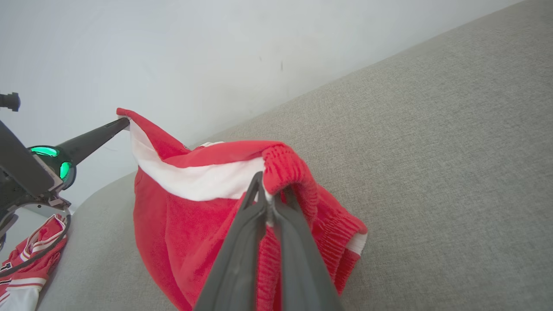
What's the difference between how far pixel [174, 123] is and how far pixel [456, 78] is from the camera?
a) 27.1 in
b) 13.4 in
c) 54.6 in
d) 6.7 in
b
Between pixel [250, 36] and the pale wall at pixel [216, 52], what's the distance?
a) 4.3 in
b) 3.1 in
b
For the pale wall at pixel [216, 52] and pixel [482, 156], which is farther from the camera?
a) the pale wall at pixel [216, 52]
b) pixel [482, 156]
a
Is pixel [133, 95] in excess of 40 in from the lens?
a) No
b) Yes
a
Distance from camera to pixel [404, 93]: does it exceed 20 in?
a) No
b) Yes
a
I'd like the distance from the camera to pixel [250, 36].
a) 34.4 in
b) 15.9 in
b
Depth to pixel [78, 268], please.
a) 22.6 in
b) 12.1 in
b
